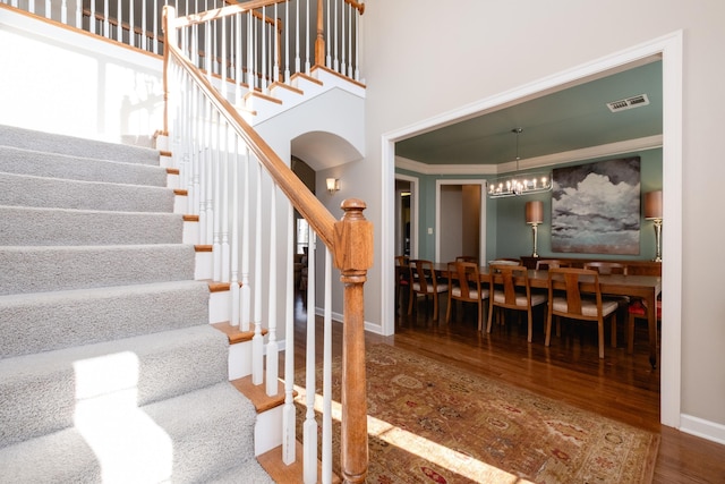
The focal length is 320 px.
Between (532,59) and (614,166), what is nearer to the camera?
(532,59)

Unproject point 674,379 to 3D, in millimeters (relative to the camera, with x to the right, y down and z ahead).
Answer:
(1879, 825, 1934)

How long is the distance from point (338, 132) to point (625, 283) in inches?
131

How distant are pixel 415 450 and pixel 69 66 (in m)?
4.17

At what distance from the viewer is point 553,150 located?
226 inches

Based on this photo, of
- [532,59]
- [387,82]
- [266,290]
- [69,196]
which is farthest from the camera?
[387,82]

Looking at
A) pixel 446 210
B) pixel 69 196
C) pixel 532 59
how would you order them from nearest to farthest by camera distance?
1. pixel 69 196
2. pixel 532 59
3. pixel 446 210

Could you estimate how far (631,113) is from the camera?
415cm

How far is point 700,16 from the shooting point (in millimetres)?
1870

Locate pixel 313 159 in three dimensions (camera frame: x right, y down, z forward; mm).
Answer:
(-725, -1216, 4723)

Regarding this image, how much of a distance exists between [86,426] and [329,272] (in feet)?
3.07

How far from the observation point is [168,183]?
2.27m

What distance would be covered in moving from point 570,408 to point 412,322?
7.56ft

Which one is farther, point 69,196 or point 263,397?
point 69,196

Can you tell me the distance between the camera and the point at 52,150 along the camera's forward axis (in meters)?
2.10

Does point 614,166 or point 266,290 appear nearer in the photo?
point 266,290

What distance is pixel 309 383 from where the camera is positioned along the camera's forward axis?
1070 millimetres

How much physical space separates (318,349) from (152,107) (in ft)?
9.94

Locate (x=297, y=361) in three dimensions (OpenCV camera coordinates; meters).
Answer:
(-0.61, 1.11, 3.00)

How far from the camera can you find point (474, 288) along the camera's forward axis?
14.3 feet

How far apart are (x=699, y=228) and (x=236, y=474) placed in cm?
268

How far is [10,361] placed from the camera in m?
1.09

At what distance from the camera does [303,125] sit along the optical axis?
3516 millimetres
